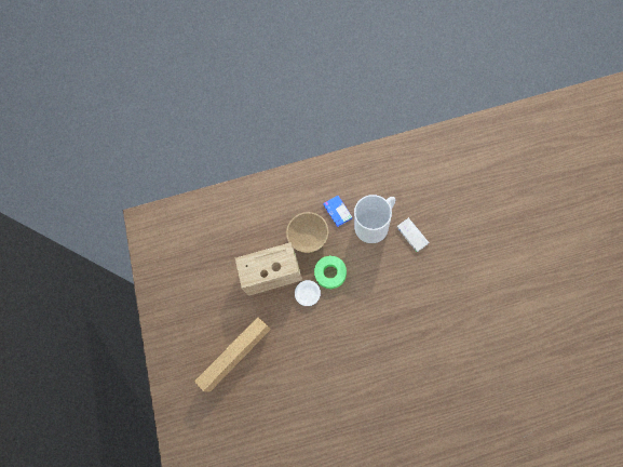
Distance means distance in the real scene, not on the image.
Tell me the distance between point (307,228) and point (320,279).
12.6cm
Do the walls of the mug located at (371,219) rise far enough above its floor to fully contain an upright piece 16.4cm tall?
No
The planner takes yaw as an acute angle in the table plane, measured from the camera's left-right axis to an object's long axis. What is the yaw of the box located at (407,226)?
55°
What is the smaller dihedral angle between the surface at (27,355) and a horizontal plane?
90°
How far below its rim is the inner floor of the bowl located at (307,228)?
3.2cm
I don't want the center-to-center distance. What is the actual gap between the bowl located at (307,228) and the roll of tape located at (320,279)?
2.1cm
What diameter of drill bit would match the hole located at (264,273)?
1.7cm
